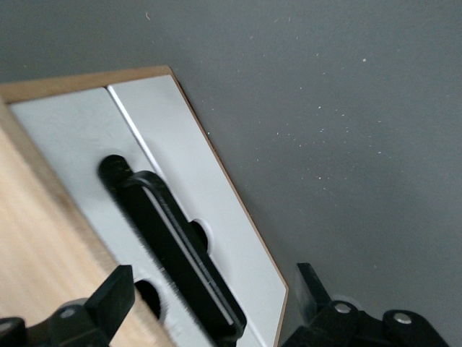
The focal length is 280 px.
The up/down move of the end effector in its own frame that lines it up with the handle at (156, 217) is 0.028 m up.
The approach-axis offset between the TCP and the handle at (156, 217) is 0.049 m.
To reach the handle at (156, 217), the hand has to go left.
